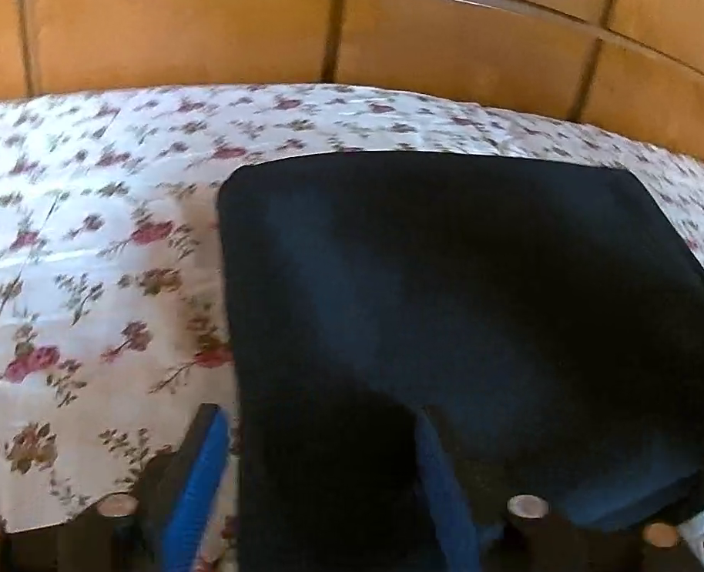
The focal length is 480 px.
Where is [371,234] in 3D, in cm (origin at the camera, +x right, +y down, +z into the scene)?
(0.9, -2.2, 20.6)

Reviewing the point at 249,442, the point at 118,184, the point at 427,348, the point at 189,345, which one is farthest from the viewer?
the point at 118,184

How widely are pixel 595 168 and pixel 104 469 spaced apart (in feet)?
1.059

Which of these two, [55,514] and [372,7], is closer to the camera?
[55,514]

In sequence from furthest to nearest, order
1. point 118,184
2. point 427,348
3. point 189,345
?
point 118,184 > point 189,345 > point 427,348

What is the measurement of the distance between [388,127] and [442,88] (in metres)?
0.197

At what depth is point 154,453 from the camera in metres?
0.175

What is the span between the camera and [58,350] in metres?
0.208

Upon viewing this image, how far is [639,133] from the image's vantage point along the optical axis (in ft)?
2.274

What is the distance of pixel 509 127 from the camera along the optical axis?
53.2cm

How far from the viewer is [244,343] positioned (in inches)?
6.47

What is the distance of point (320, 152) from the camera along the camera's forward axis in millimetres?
399

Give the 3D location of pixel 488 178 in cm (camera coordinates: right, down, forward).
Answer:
(7.6, -5.9, 24.9)

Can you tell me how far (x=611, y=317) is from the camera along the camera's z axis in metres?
0.187

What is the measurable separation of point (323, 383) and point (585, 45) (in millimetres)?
676

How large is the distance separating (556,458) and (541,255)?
10.3cm

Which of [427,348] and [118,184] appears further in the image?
[118,184]

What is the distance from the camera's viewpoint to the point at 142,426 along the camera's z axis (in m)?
0.185

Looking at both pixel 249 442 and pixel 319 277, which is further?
pixel 319 277

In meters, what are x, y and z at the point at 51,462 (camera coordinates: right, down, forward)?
(-0.125, 0.075, 0.161)

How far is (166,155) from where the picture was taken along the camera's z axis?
1.214 feet

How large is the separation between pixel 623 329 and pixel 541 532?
0.474 feet

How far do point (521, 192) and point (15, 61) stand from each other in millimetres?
614
